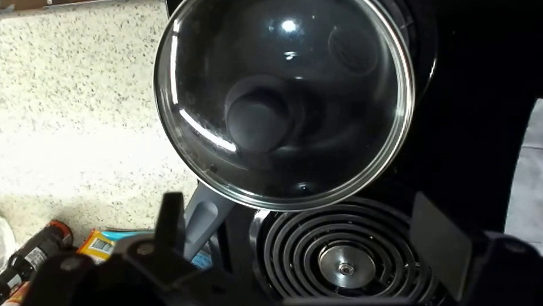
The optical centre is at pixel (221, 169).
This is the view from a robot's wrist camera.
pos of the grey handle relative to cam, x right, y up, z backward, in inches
(-0.5, -1.6, -16.0)

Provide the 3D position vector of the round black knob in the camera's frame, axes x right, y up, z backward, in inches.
(1.0, 1.3, -10.9)

